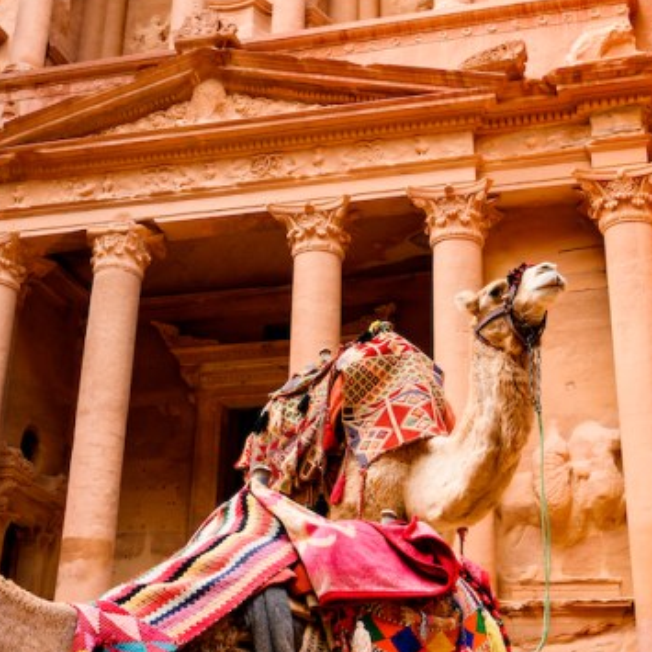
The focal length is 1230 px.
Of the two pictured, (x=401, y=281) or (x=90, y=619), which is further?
(x=401, y=281)

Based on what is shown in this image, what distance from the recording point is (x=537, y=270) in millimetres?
3985

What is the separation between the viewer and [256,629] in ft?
11.8

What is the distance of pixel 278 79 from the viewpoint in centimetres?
1466

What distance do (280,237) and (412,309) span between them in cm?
244

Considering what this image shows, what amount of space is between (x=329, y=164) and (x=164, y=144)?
2.10 m

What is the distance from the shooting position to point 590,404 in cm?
1323

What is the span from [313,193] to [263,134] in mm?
1007

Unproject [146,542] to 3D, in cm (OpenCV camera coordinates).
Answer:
(-246, 293, 1694)

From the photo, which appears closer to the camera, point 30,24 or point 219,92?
point 219,92

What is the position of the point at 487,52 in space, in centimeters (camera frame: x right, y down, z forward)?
(189, -320, 1417)

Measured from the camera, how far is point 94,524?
13.3 m

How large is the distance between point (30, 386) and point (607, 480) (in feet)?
25.3

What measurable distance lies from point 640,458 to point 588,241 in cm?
288

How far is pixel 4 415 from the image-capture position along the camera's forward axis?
15.6 m

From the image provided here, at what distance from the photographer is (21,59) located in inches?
689

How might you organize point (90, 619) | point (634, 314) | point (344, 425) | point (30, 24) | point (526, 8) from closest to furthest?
point (90, 619)
point (344, 425)
point (634, 314)
point (526, 8)
point (30, 24)

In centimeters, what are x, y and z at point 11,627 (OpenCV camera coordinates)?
(-88, 84, 348)

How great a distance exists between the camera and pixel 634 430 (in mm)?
12432

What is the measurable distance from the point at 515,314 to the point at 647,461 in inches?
344

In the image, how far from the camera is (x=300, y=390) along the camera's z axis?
4773 mm

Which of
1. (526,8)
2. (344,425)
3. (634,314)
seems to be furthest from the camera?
(526,8)
